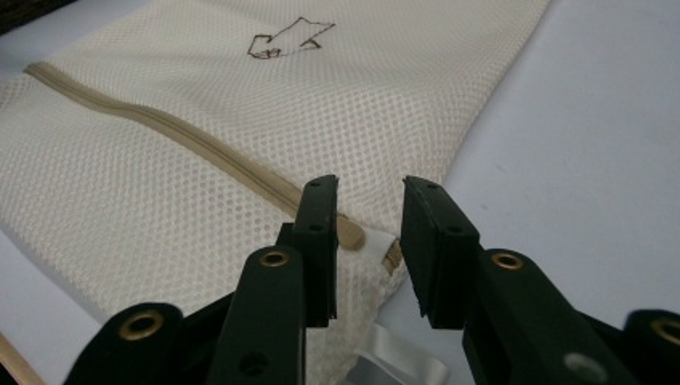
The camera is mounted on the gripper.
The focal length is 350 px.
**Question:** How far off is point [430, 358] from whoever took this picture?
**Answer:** 4.3 inches

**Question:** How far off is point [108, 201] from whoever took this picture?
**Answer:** 6.8 inches

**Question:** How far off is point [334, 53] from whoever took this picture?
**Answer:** 9.6 inches

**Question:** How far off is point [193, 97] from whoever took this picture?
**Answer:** 8.3 inches

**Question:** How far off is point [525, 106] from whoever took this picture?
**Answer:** 8.2 inches

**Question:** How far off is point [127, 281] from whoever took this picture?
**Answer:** 5.7 inches

